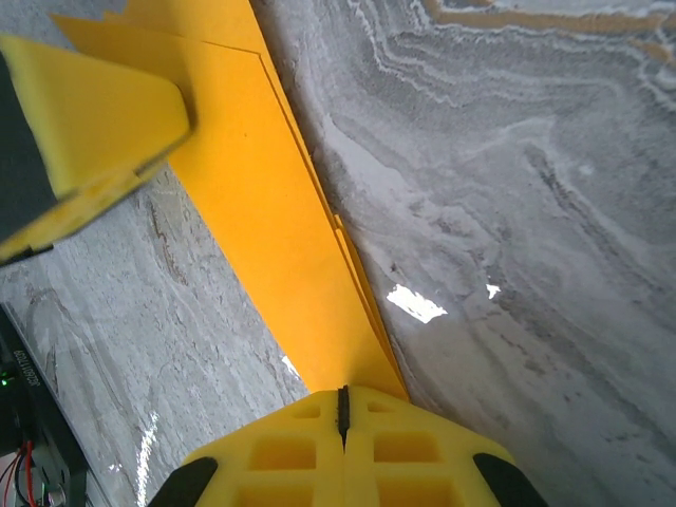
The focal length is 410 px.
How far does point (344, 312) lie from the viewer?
3.61 inches

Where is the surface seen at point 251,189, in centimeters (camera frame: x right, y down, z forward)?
(-2.3, -1.7, 10.7)

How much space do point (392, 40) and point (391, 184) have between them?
0.086 ft

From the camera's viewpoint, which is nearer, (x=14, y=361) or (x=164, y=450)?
(x=164, y=450)

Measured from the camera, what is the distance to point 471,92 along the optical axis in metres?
0.068

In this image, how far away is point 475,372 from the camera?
0.247 feet

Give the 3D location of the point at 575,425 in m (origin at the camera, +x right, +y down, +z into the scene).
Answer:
(0.038, 0.027, 0.065)

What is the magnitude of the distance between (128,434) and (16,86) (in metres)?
0.169

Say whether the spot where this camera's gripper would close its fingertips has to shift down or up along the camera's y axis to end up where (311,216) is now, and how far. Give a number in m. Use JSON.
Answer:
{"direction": "up", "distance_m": 0.044}

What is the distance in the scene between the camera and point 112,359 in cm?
19.6

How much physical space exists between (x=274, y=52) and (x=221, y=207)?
1.74 inches

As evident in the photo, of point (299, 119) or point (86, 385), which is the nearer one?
point (299, 119)

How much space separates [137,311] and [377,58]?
141 millimetres

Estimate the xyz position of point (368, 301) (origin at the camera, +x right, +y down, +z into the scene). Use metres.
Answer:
(0.006, 0.010, 0.087)

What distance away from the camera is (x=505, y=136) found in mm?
66

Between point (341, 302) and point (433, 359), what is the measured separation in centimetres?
2.3

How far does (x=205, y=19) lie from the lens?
0.347 feet

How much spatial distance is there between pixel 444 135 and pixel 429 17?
0.020 metres

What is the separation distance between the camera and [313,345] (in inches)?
3.97

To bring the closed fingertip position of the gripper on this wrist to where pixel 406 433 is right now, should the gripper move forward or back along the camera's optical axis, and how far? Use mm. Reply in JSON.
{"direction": "back", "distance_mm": 23}

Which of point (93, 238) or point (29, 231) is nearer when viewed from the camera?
point (29, 231)

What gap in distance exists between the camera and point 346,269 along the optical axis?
89 millimetres

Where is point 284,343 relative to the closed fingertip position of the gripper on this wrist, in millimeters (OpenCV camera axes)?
(-15, -12, 15)

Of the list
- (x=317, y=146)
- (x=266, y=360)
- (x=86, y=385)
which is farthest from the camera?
(x=86, y=385)

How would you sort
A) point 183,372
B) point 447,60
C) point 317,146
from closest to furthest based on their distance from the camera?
1. point 447,60
2. point 317,146
3. point 183,372

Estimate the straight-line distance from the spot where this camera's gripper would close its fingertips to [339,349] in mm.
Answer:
14

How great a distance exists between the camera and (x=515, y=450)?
0.072 meters
